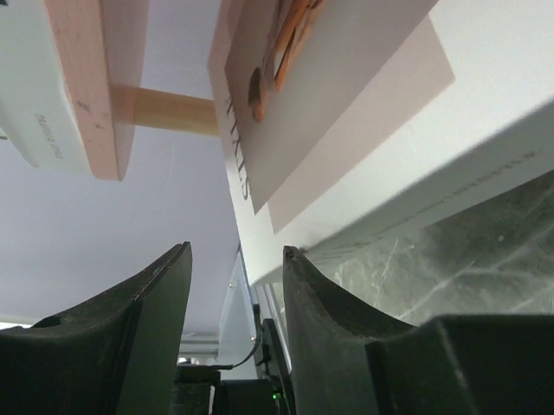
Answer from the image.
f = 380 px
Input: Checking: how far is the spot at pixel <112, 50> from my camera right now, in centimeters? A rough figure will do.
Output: 13cm
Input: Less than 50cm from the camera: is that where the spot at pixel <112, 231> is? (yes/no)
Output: No
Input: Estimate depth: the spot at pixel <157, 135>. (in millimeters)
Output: 516mm
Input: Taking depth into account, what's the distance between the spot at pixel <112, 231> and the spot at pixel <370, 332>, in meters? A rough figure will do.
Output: 0.60m
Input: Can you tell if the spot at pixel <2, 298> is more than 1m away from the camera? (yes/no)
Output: No
